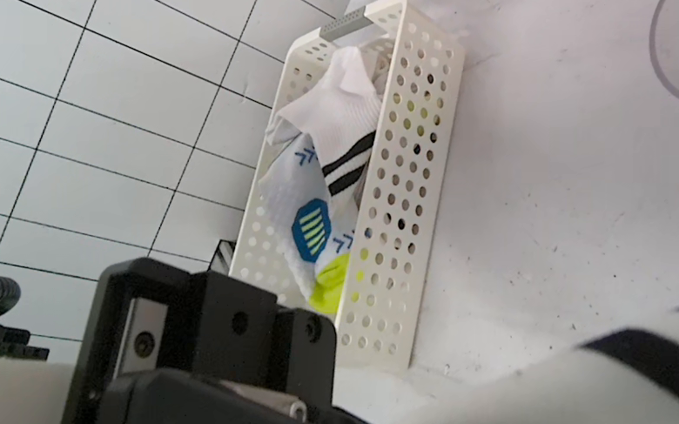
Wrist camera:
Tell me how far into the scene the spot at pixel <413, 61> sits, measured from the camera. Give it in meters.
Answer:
0.471
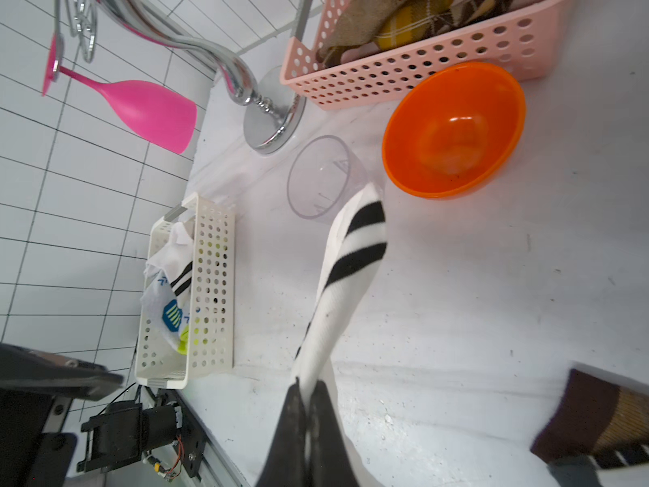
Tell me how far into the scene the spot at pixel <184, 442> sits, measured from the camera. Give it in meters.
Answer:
0.468
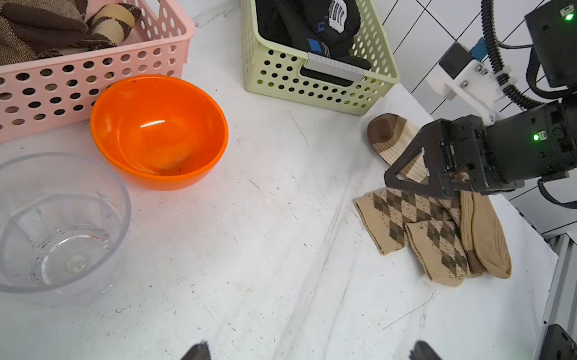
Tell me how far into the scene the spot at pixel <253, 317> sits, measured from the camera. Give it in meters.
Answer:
0.278
